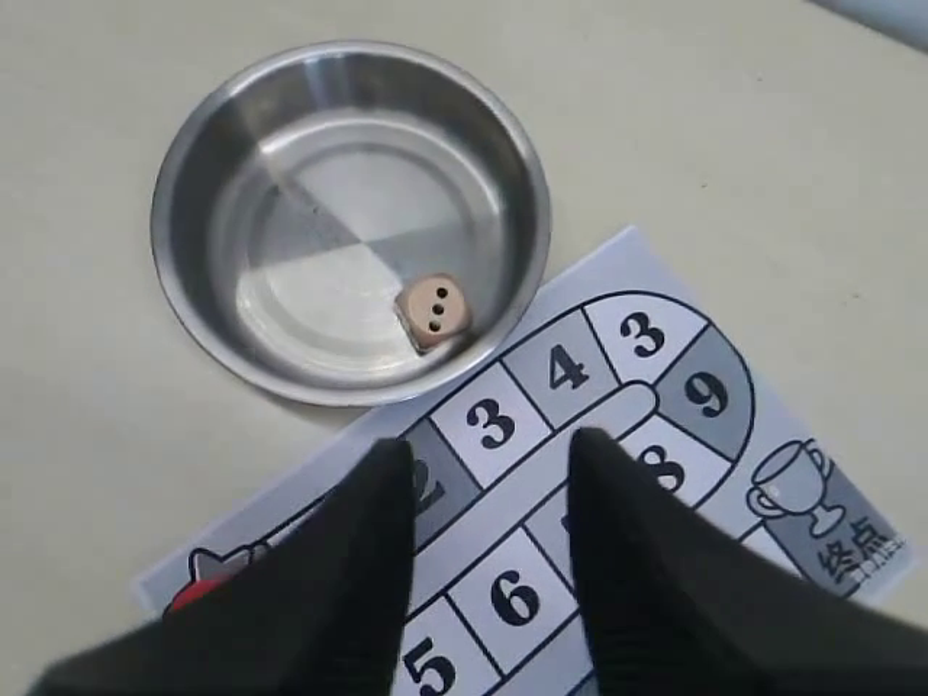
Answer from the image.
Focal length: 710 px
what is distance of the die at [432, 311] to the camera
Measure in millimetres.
Around 328 millimetres.

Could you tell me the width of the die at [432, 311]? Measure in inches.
My estimate is 1.2 inches.

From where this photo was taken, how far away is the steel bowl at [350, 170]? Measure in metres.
I'd estimate 0.372 metres.

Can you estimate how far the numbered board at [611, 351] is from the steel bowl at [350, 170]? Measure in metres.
Somewhere around 0.163 metres.

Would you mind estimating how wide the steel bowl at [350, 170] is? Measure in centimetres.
Probably around 17.7 centimetres.

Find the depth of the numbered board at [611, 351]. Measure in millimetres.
Its depth is about 358 millimetres.

